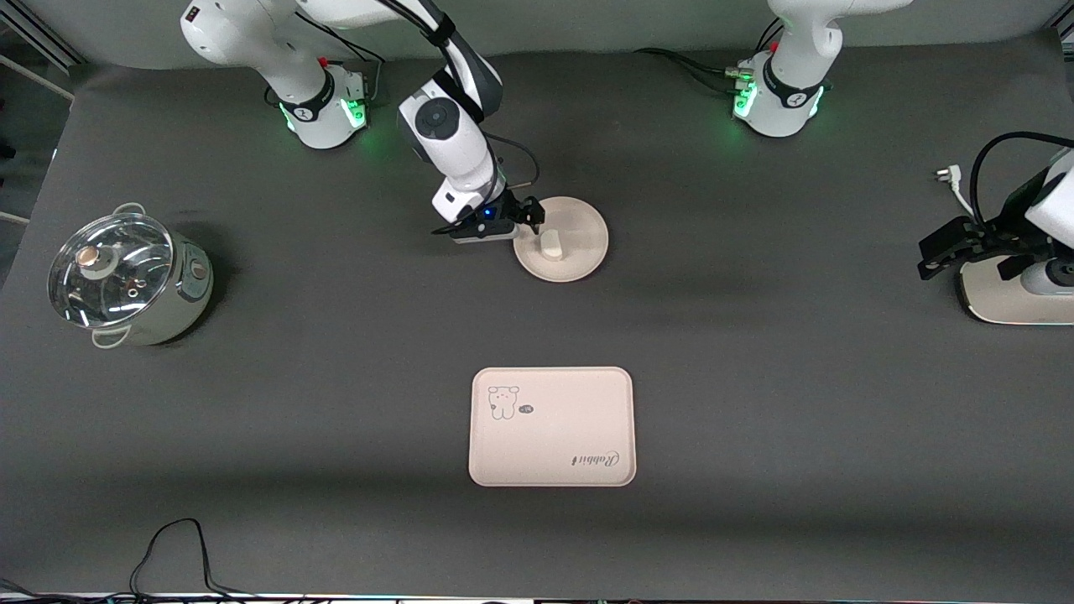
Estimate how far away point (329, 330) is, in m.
1.114
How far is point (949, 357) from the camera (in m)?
1.034
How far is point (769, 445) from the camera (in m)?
0.995
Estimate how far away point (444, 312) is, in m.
1.117
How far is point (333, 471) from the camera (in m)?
1.015
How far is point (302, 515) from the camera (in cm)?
98.7
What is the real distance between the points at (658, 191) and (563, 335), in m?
0.386
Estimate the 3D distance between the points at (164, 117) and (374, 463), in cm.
100.8
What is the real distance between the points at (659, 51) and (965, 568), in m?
1.199
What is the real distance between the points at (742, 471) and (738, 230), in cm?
48.9
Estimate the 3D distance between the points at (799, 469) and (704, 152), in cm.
68.6
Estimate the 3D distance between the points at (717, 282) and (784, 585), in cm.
55.3
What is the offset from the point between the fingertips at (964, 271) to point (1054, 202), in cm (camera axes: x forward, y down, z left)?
-19.5, -4.3, 8.1
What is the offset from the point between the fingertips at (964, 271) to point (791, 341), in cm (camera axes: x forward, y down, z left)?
43.2, 11.2, -0.3
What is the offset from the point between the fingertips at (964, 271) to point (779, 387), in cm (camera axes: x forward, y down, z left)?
40.3, 19.5, 3.4
